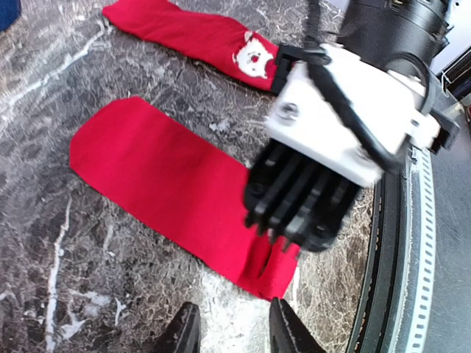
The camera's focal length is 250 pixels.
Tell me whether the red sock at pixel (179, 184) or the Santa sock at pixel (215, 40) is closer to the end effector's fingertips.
red sock
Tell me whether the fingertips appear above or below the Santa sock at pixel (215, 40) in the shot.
below
